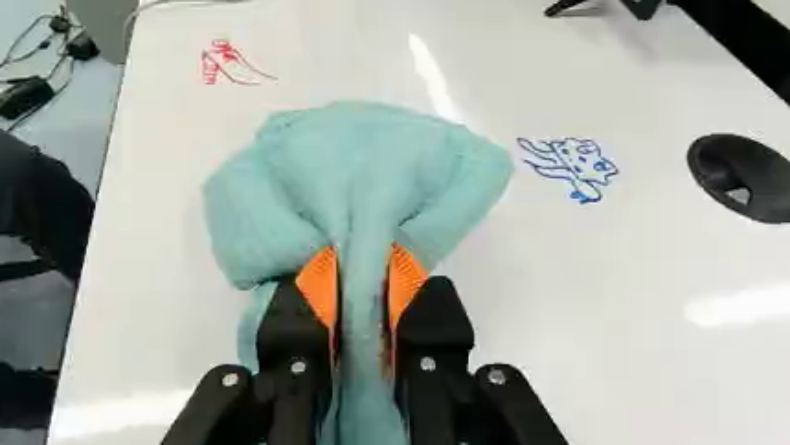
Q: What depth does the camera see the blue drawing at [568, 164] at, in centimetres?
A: About 35.2 cm.
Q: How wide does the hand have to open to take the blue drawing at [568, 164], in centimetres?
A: About 6.5 cm.
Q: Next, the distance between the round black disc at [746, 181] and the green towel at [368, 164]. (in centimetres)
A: About 33.8 cm.
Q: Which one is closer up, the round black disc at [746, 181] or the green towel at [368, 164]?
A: The green towel.
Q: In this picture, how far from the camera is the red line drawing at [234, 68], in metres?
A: About 0.426 m.
